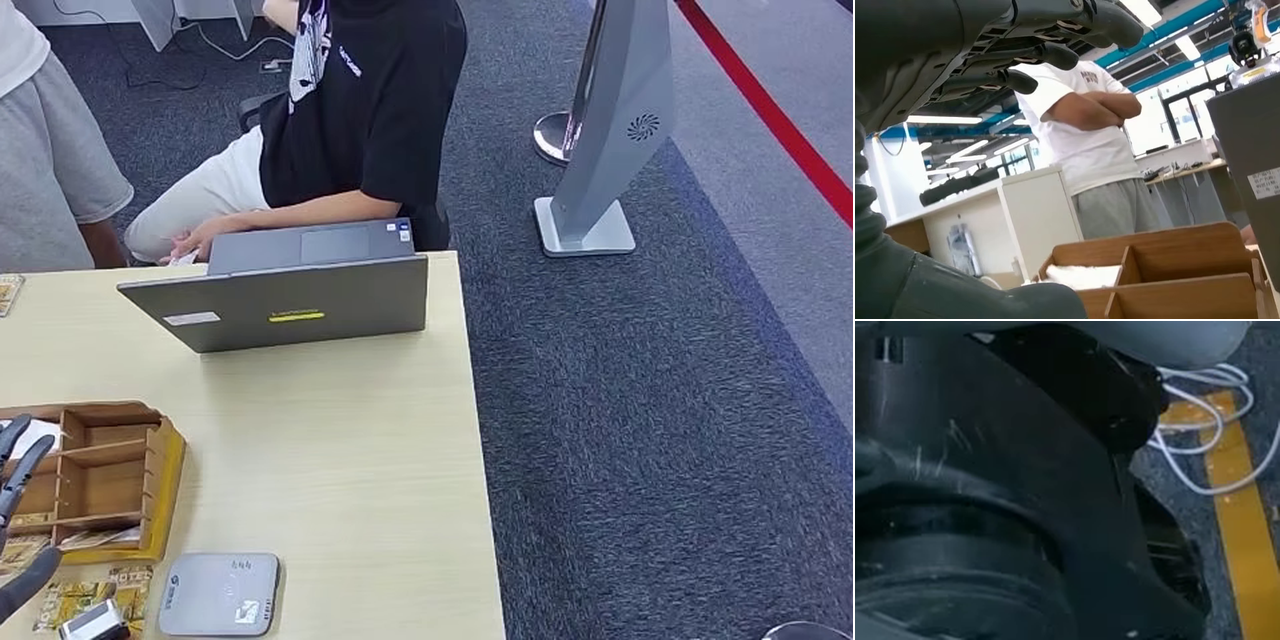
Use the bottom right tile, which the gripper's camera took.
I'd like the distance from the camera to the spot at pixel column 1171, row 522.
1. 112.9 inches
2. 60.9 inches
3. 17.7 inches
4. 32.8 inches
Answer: 3
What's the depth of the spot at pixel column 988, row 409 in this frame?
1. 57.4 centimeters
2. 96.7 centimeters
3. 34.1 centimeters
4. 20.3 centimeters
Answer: 3
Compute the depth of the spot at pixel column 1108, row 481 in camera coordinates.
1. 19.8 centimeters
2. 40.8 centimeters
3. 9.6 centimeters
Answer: 2
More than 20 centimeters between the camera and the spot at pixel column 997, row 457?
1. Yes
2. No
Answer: 1
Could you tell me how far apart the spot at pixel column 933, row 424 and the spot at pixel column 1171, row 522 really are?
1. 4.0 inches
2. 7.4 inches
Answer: 2
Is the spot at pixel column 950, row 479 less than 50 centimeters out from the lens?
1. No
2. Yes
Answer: 2
